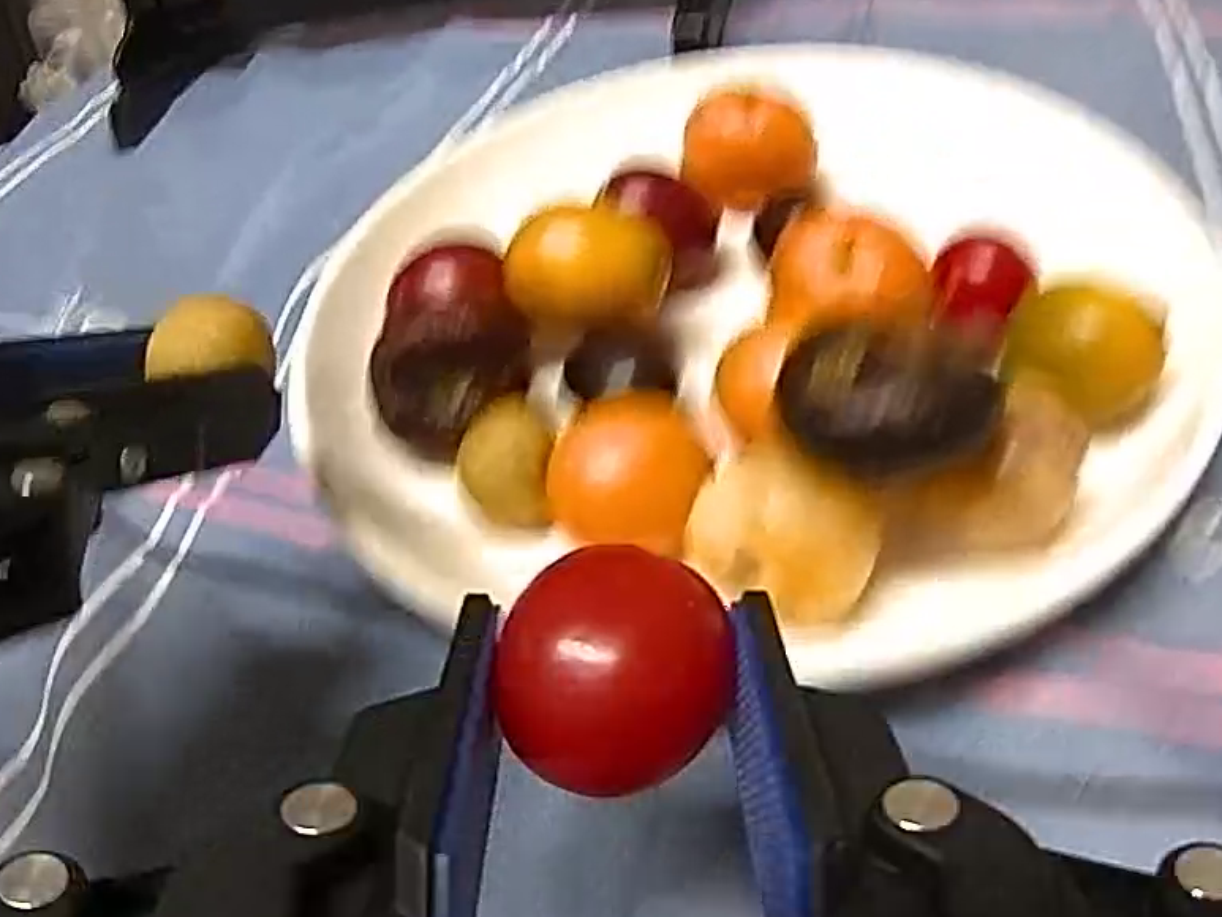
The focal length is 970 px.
Operator: Edge to edge, how wide is the red tomato at (x=612, y=655) (mm)?
Robot: 30mm
Operator: Between the red tomato at (x=612, y=655) and the pale fruit at (x=778, y=527), which is nearer the lens?
Robot: The red tomato
Operator: how far the white plate at (x=946, y=147) from the red fruit at (x=647, y=190)
I need it in mm.
Robot: 110mm
